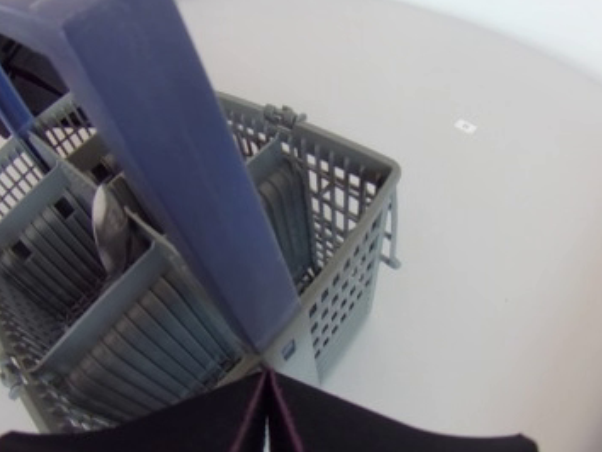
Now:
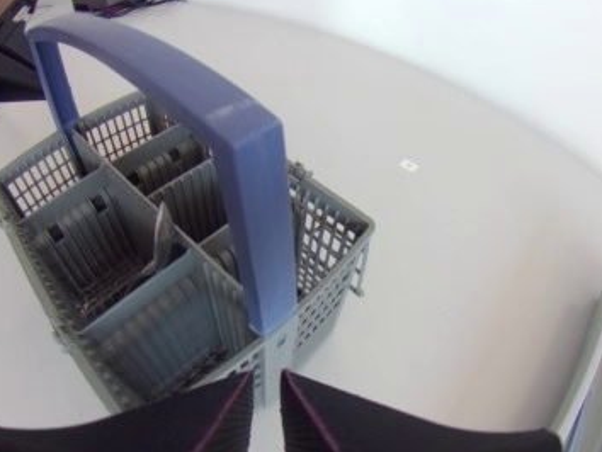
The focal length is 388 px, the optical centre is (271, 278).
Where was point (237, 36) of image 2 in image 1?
[273, 7]
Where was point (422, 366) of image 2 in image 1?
[485, 367]
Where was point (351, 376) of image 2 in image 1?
[393, 380]
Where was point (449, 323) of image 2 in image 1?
[520, 312]
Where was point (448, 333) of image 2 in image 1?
[517, 325]
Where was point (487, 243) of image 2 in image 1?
[562, 212]
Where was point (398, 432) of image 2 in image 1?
on the gripper
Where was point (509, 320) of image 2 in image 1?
[591, 307]
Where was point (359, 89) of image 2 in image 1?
[406, 47]
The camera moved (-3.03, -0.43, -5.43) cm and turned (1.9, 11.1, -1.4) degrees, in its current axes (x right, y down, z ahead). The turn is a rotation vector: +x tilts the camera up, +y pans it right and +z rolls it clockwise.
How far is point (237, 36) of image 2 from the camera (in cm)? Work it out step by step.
Match in image 1: (273, 7)
Lens distortion: too large to triangulate
Estimated depth ≈ 60.9 cm
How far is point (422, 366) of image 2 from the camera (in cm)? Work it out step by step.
Match in image 1: (485, 367)
Lens distortion: too large to triangulate
Estimated depth ≈ 27.0 cm
